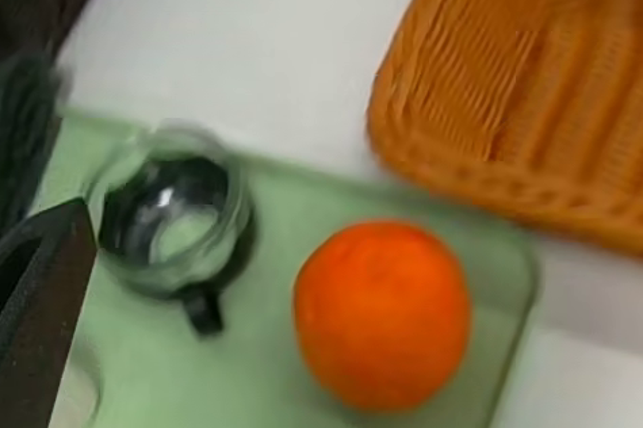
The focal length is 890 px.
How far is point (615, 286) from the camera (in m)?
0.405
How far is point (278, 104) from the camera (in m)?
0.487
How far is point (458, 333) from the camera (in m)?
0.352
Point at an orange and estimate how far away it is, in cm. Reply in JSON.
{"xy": [381, 287], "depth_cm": 33.4}
